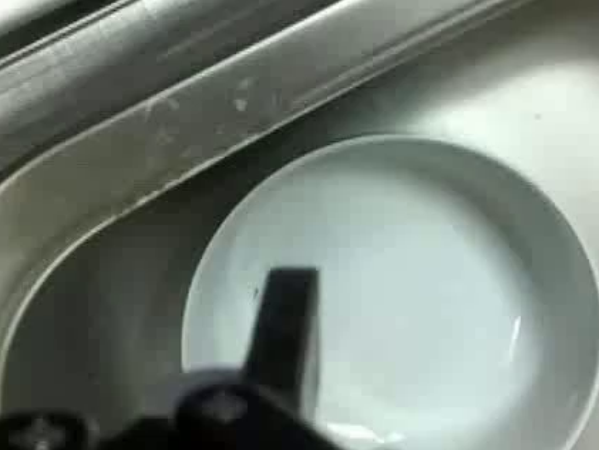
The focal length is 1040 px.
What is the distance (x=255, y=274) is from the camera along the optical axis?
0.482 m

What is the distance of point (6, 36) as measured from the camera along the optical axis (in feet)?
1.085

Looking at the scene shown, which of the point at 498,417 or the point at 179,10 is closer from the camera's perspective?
the point at 179,10

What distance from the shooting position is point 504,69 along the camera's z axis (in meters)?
0.480

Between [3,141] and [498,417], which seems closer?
[3,141]

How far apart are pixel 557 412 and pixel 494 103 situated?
0.145 m

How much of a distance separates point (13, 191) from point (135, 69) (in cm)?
5.4

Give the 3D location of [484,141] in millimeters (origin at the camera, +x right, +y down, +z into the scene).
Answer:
(87, -39, 486)

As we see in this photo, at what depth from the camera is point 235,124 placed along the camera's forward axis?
336 mm

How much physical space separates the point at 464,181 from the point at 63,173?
0.206 m

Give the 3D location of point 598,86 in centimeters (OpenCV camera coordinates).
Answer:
(14.2, -6.6, 48.4)

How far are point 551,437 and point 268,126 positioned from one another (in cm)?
21.5

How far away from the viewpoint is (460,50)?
477 mm

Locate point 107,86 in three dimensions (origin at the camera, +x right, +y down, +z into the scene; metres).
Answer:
(-0.060, -0.044, 0.332)

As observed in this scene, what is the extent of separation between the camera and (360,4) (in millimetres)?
331

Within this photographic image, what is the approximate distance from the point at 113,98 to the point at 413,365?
0.229 m

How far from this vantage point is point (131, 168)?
1.098ft

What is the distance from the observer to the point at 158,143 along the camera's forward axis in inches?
13.14

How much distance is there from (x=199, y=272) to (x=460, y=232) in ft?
0.413

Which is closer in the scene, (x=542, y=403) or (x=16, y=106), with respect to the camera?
(x=16, y=106)

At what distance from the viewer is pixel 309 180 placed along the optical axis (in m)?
0.480
